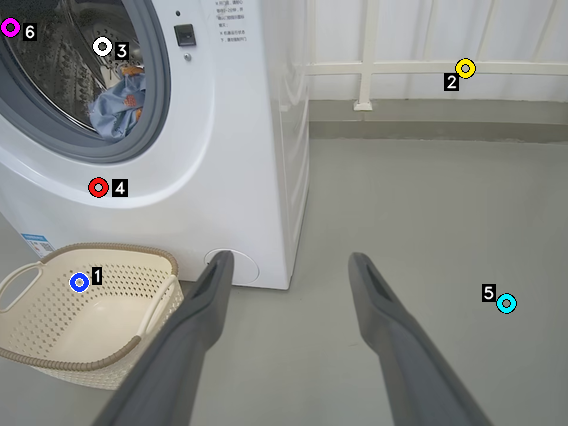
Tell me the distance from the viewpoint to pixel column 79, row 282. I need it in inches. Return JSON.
{"result_in": 21.8}

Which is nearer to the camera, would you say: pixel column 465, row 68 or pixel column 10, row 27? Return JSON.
{"result": "pixel column 10, row 27"}

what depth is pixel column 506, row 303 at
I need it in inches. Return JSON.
{"result_in": 20.6}

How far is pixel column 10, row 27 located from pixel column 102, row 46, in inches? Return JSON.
{"result_in": 8.1}

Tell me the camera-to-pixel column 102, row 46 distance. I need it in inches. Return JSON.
{"result_in": 24.5}

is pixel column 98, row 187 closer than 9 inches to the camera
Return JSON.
{"result": false}

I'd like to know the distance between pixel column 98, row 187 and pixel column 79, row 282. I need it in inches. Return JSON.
{"result_in": 8.5}

